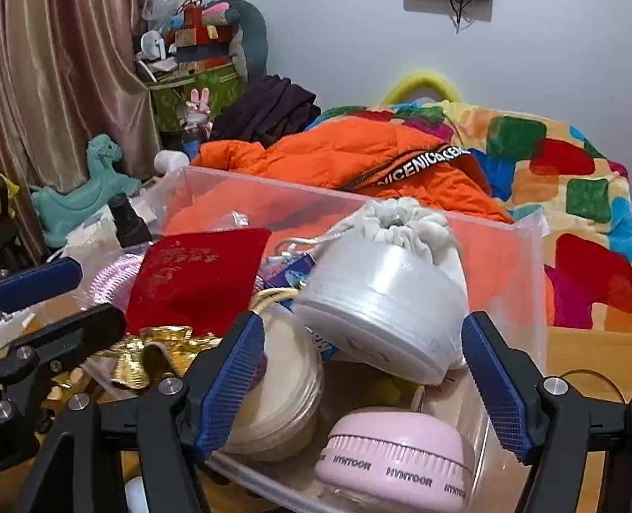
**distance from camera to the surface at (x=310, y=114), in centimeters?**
107.8 centimeters

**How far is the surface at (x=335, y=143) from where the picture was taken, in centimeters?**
34.3 centimeters

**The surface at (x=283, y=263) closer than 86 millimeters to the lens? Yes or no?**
No

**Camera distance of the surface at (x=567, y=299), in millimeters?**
369 millimeters

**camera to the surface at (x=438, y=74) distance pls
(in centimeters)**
138.3 centimeters

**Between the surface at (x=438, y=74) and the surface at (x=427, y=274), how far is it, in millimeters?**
1622 millimeters

